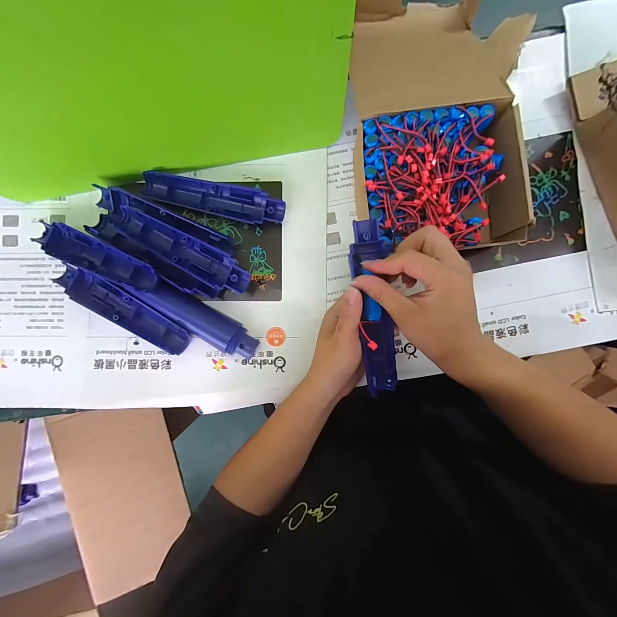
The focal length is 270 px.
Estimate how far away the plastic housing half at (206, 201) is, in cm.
31.9
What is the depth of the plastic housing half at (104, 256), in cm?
30.6
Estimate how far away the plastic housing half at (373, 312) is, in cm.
26.2
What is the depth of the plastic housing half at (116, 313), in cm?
31.4
